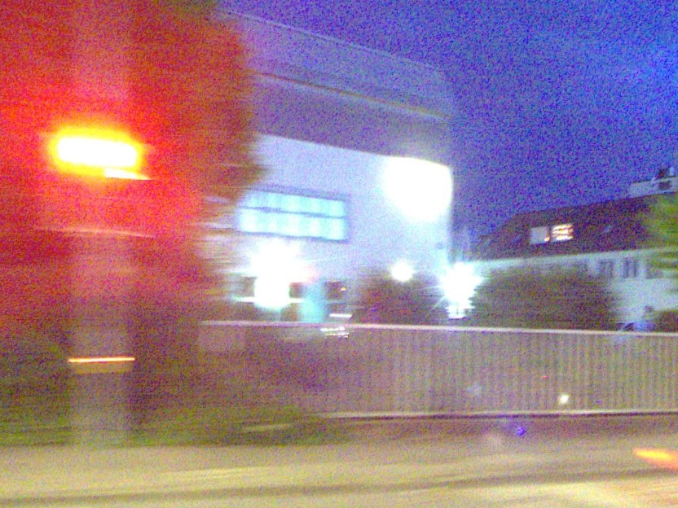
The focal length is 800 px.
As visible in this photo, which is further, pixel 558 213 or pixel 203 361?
pixel 558 213

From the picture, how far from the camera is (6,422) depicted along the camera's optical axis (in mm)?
10167

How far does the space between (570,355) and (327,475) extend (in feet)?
17.6

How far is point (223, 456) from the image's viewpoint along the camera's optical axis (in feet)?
30.7

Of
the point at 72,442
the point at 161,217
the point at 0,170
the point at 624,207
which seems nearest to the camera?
the point at 72,442

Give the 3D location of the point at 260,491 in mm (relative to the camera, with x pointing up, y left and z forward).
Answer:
(-2226, 755, 7898)

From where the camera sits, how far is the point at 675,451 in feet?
31.2

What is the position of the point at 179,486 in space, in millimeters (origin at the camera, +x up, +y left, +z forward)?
(-2143, 1502, 7875)

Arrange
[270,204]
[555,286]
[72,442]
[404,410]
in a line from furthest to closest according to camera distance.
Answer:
[270,204]
[555,286]
[404,410]
[72,442]

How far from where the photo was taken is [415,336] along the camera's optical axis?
12606mm

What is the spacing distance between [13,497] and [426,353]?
7031 mm

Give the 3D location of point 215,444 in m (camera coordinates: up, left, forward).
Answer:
(-2.26, 1.49, 10.16)

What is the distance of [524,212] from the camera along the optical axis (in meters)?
71.7

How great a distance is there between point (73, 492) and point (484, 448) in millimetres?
4774

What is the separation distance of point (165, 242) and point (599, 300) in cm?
749

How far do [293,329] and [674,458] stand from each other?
16.8 feet

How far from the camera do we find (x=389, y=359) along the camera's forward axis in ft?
41.5

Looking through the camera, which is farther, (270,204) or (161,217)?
(270,204)

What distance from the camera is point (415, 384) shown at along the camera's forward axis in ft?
35.9

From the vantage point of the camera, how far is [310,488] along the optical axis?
795 centimetres

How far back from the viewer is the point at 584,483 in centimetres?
829

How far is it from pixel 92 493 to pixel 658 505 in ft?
17.2
